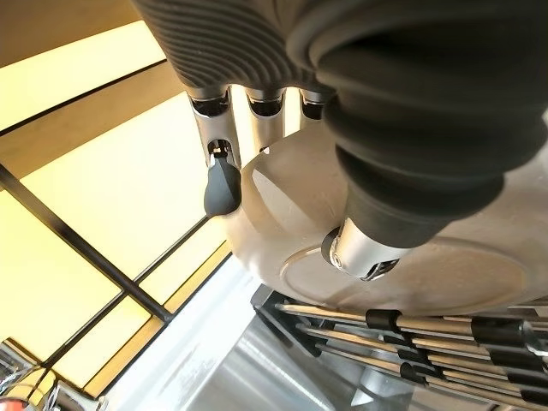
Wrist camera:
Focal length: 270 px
The distance from the camera to pixel (x=384, y=308) is 175mm.
The range from the camera to pixel (x=314, y=139) is 108mm.
Along the camera's viewing axis, pixel (x=238, y=41) is 61mm out.
The image puts pixel (x=454, y=237) at a depth of 112mm.
Of pixel (x=405, y=157) and pixel (x=278, y=156), the lower depth value goes to pixel (x=405, y=157).
The depth of pixel (x=499, y=288) is 128mm.
distance from pixel (x=499, y=288) to pixel (x=454, y=237) is roughly 43mm
